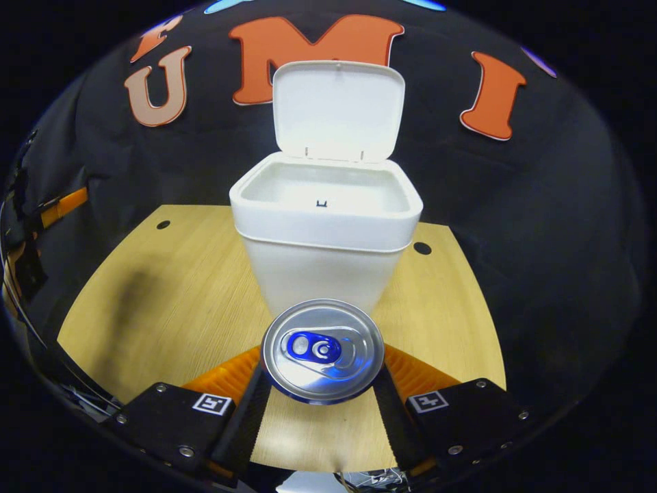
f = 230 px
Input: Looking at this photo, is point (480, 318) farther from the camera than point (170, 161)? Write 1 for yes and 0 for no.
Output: 0
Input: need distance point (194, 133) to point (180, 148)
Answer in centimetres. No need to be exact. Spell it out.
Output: six centimetres
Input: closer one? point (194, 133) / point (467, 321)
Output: point (467, 321)
